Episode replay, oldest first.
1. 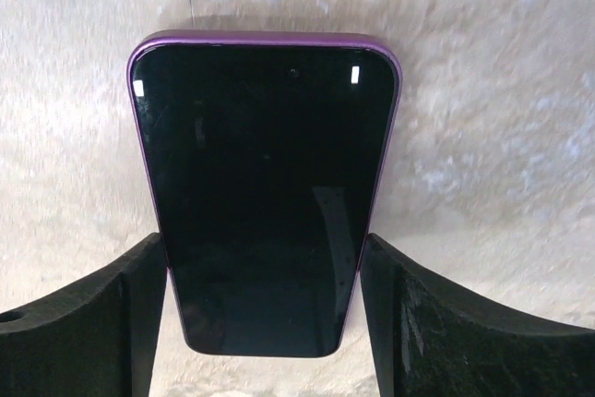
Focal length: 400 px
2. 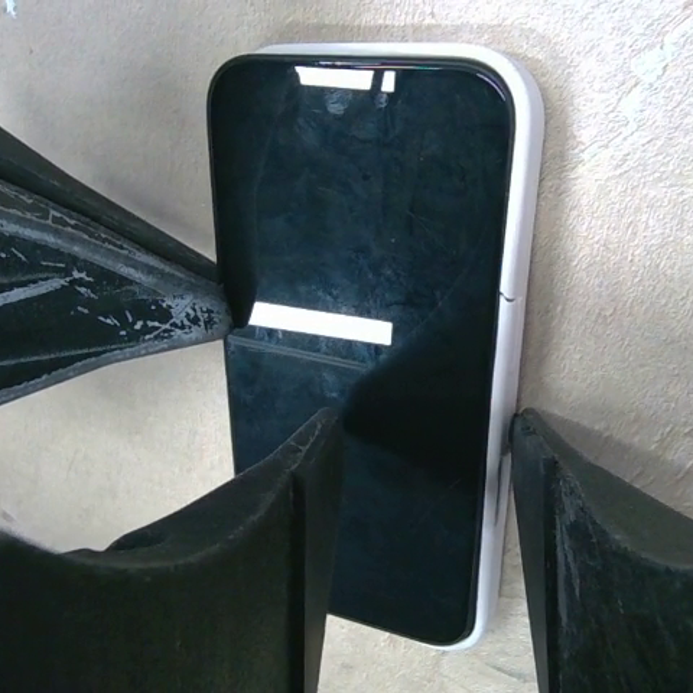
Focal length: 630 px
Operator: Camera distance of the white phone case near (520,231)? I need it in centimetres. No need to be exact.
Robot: about 13 cm
